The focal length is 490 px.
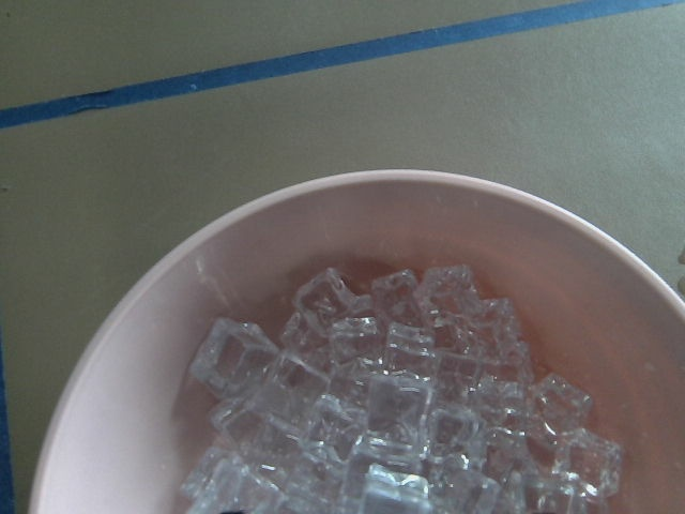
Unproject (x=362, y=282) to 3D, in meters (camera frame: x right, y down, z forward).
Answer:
(0.008, 0.011, 0.206)

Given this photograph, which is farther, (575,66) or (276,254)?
(575,66)

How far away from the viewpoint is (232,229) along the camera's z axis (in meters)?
0.147

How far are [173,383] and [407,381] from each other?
8.8cm

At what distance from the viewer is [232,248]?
0.155 metres

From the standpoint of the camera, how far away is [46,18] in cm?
26.4

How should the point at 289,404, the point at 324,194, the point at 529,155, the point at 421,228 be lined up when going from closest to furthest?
the point at 324,194, the point at 421,228, the point at 289,404, the point at 529,155

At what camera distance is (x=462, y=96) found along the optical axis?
254mm

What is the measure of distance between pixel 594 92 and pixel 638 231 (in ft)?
0.244

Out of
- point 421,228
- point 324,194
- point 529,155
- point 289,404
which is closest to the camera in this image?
point 324,194

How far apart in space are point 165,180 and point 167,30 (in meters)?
0.082

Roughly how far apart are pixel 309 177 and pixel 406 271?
0.078m

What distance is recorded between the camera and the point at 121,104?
257 mm

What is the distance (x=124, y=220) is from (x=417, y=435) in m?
0.174

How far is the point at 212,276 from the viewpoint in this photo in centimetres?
16.2

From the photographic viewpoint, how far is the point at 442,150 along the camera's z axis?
250mm

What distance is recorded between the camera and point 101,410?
0.495 ft

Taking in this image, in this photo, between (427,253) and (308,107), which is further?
(308,107)

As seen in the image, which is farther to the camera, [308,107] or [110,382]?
[308,107]

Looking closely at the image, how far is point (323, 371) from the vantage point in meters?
0.196

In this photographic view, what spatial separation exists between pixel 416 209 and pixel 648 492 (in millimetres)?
129

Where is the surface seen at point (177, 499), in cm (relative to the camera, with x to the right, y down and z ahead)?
(-6.4, 9.4, 19.0)

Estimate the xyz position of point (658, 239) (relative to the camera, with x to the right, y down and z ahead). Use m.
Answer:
(0.155, -0.008, 0.242)
